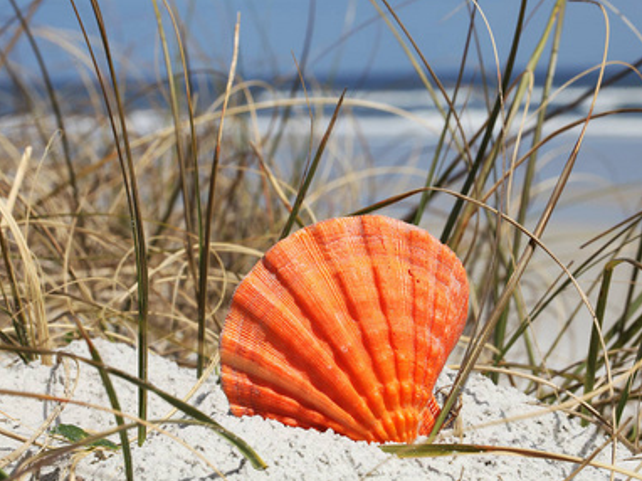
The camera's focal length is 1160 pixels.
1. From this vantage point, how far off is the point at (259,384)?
14.0 inches
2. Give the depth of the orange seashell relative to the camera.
13.9 inches
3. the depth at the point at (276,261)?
14.0 inches
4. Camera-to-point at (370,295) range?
14.0 inches
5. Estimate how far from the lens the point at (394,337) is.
14.0 inches
